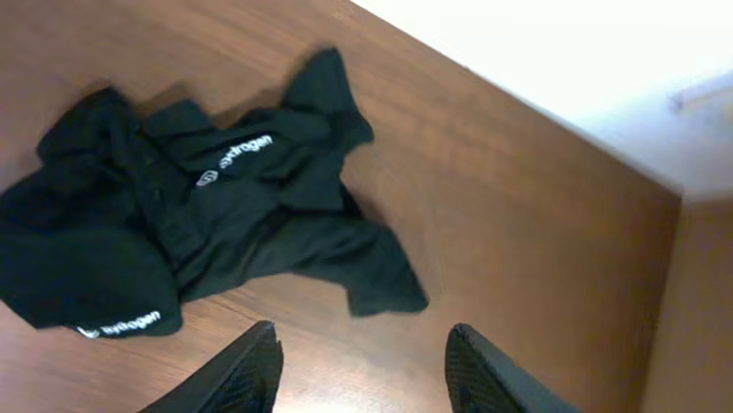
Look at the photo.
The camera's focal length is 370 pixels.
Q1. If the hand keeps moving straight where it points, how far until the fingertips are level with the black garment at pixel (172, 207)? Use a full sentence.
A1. For the fingertips to be even with the black garment at pixel (172, 207), the arm must advance 26.0 centimeters.

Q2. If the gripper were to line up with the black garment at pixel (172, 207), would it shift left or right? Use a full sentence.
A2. Horizontally, the black garment at pixel (172, 207) is offset from the gripper to the left.

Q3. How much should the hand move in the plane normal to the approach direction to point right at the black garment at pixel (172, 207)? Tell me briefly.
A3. You'd move 19.1 centimeters left and 8.3 centimeters down.

